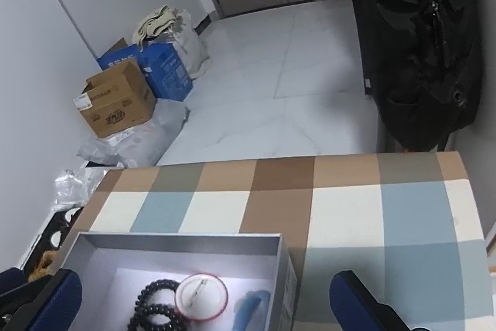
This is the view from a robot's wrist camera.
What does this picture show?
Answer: A gripper's view over a table with a checked cloth and an open grey box of small items, with boxes and bags on a pale tiled floor beyond.
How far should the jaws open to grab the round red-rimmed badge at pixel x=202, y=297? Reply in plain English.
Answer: The breadth of the round red-rimmed badge at pixel x=202, y=297 is about 43 millimetres.
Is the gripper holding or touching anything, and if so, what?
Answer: The gripper doesn't appear to be holding anything.
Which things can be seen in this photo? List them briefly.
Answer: Checked tablecloth, grey box, black beads, round red-rimmed item, cardboard box, plastic bags, black jacket or bag
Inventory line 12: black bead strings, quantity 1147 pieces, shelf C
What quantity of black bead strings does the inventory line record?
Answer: The inventory line records 1147 pieces.
